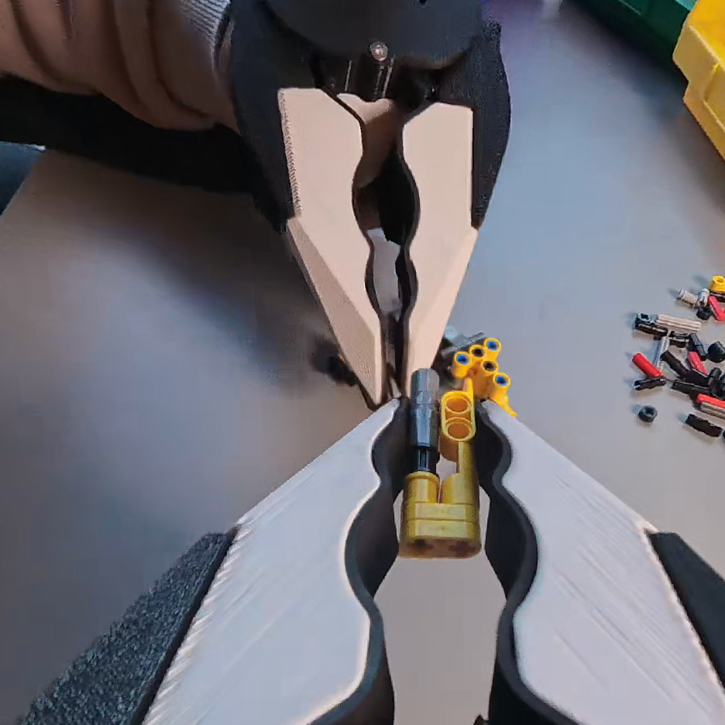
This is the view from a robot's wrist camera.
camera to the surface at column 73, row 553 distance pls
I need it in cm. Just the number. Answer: 21.5
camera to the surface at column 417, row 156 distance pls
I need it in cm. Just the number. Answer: 22.0
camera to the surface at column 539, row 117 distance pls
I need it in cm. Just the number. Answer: 45.8
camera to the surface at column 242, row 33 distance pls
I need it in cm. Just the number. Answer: 22.1
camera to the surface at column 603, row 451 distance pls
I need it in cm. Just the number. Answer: 25.3
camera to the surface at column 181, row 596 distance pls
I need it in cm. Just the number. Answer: 8.3
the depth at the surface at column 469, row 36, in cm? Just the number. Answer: 22.7
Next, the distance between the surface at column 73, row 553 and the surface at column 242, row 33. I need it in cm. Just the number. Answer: 17.4
